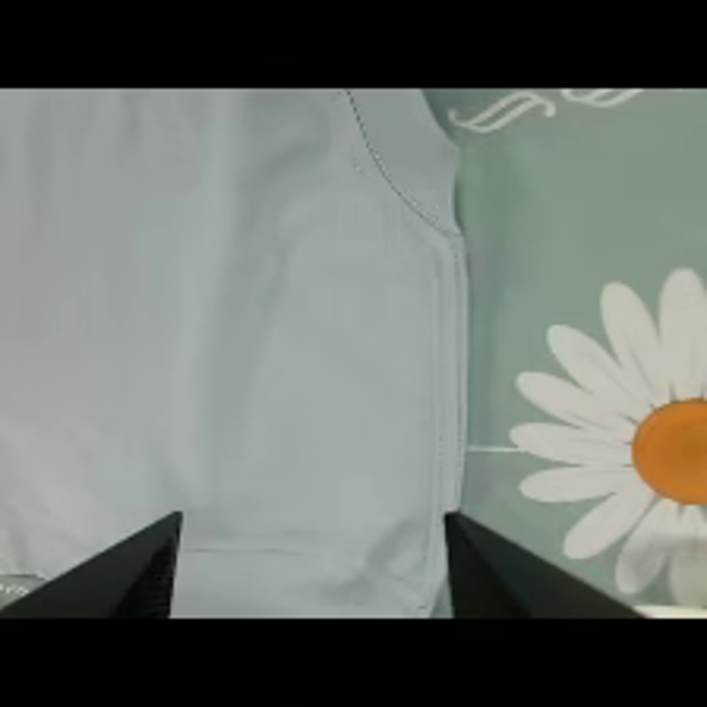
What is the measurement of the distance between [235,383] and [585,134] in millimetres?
172

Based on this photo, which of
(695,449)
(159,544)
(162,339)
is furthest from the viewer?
(162,339)

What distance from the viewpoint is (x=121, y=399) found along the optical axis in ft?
1.156

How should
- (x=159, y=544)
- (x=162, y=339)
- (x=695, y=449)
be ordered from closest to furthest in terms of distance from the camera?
1. (x=159, y=544)
2. (x=695, y=449)
3. (x=162, y=339)

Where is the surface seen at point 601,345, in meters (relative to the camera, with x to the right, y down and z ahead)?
(0.098, -0.016, 0.242)

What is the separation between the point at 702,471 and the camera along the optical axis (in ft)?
0.799

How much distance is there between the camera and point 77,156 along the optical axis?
31.6 cm

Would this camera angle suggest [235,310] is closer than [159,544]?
No

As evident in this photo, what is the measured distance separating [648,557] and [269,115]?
0.702ft

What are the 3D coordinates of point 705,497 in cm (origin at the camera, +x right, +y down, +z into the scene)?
(13.6, 3.6, 24.8)

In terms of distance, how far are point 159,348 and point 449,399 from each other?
13.8 cm

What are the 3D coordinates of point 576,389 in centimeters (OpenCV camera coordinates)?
(9.4, -0.1, 25.3)

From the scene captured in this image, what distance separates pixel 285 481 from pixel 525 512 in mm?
107

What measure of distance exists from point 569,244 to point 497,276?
0.086 feet

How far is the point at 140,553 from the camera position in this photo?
0.163 meters

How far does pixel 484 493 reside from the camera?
28.7 cm

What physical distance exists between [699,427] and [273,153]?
0.576ft

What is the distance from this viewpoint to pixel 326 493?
12.76 inches

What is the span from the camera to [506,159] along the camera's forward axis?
0.229 meters

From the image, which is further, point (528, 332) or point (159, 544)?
point (528, 332)

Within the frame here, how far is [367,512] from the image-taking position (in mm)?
318

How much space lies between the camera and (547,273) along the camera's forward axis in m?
0.239

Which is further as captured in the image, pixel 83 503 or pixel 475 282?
pixel 83 503
